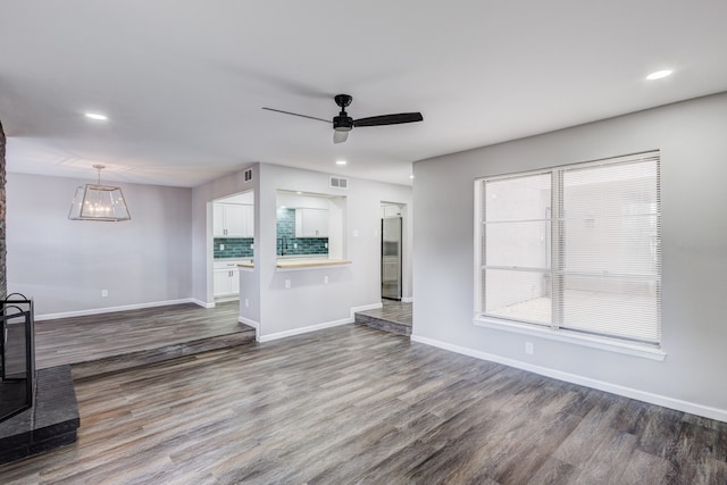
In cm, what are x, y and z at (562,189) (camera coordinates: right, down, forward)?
(206, -55, 366)

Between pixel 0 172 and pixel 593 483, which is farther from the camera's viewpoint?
pixel 0 172

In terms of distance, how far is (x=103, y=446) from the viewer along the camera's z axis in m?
2.51

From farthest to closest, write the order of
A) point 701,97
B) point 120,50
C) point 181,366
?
point 181,366, point 701,97, point 120,50

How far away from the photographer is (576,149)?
11.4 ft

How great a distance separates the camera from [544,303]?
151 inches

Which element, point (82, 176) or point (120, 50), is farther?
point (82, 176)

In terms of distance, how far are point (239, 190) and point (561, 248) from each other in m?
4.62

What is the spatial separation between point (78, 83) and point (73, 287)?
199 inches

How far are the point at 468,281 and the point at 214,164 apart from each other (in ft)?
12.7

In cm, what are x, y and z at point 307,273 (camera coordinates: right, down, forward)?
(-89, 48, 559)

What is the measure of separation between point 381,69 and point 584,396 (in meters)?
3.31

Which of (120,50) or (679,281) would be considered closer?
(120,50)

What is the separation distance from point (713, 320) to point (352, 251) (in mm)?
4543

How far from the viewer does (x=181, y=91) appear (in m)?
2.62

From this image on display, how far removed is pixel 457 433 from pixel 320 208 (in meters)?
6.13

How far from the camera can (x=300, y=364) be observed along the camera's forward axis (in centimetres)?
417

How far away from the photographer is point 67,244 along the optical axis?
604 centimetres

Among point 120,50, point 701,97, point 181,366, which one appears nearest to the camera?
point 120,50

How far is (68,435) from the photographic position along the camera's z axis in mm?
2541

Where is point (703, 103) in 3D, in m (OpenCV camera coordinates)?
(2.71, -1.10, 2.82)

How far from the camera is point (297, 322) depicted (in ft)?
18.0

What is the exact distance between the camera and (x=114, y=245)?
649cm
